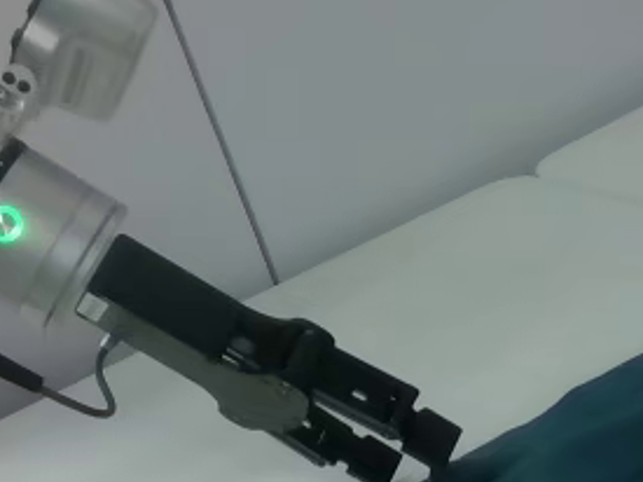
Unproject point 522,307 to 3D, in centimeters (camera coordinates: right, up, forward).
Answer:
(10.4, -3.4, 72.4)

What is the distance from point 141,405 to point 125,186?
0.144m

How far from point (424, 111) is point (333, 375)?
427mm

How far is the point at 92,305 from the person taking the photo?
1.637 feet

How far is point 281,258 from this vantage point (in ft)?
2.929

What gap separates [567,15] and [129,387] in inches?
14.90

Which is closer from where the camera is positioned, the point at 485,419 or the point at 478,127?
the point at 485,419

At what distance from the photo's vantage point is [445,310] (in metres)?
0.755

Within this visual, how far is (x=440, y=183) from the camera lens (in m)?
0.924

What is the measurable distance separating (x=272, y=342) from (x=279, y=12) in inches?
15.62

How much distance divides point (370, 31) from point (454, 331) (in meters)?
0.240

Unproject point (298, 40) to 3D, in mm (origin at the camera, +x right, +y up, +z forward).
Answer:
(-14, 121, 871)

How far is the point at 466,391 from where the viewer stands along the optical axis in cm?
65.9

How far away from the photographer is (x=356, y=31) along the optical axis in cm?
88.4

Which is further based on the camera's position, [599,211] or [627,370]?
[599,211]

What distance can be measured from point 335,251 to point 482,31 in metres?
0.170

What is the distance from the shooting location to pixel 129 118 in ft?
2.770

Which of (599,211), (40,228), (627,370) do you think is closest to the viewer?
(40,228)

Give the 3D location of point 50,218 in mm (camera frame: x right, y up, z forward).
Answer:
(-92, 7, 489)

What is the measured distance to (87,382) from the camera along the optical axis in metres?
0.831

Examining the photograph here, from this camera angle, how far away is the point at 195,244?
0.872 m

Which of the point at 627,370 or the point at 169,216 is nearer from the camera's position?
the point at 627,370

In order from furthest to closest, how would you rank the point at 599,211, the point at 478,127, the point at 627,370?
the point at 478,127 > the point at 599,211 > the point at 627,370
